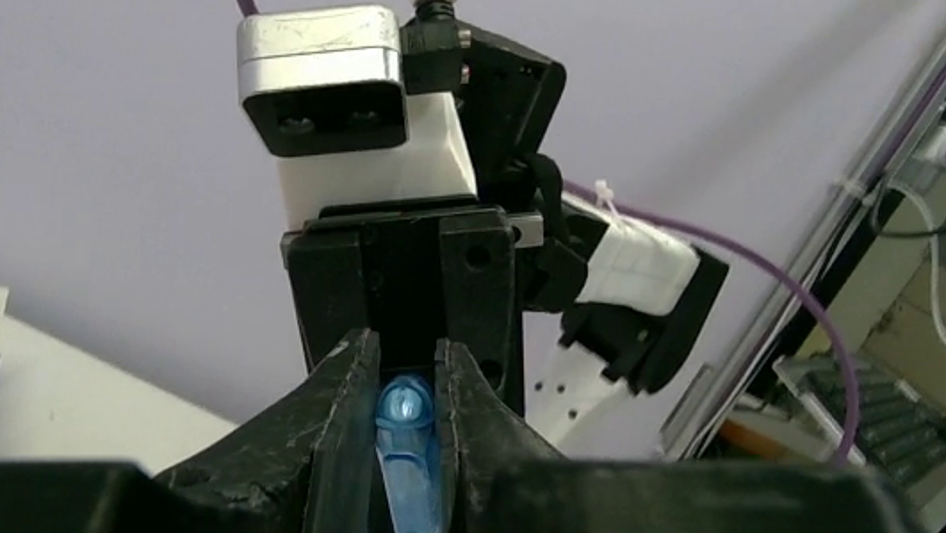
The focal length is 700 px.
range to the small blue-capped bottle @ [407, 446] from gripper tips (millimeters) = 21
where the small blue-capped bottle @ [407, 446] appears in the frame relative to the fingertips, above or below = below
